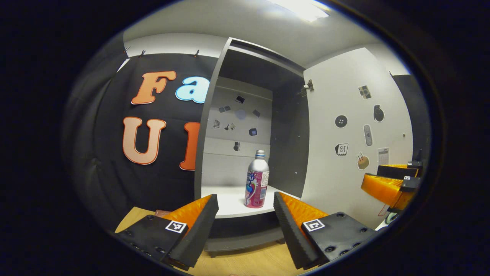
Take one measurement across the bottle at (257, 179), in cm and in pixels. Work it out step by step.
True size: about 6.3 cm
Edges: (246, 178), (268, 180)
Size in pixels = sqrt((268 - 246)^2 + (180 - 178)^2) = 22 px
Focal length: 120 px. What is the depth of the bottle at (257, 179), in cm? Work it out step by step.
Distance = focal length * true size / size in pixels = 120 * 6.3 / 22 = 34.4 cm
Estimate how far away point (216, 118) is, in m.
0.559
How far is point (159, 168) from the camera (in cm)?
55.7
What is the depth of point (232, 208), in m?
0.299
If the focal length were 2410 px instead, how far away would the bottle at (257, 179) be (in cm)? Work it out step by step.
Distance = focal length * true size / size in pixels = 2410 * 6.3 / 22 = 690.1 cm
